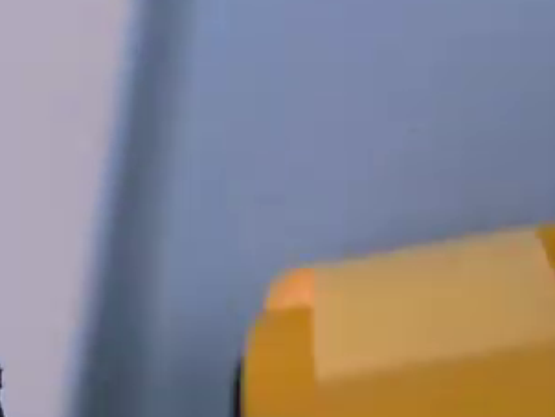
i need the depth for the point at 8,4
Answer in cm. 16.5 centimetres
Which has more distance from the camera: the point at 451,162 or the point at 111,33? The point at 111,33
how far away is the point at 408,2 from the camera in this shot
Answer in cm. 14.1 centimetres
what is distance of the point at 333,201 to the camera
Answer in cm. 13.7 centimetres
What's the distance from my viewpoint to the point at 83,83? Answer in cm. 15.7 centimetres
